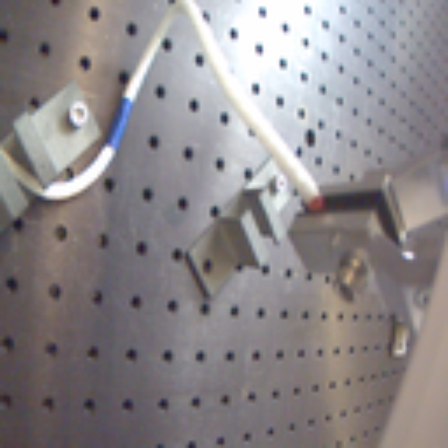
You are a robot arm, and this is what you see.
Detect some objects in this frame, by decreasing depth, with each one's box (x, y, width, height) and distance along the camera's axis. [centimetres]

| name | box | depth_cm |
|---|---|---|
| gray metal bracket | [189, 161, 101, 137] | 23.1 |
| gray metal bracket | [0, 84, 102, 147] | 17.5 |

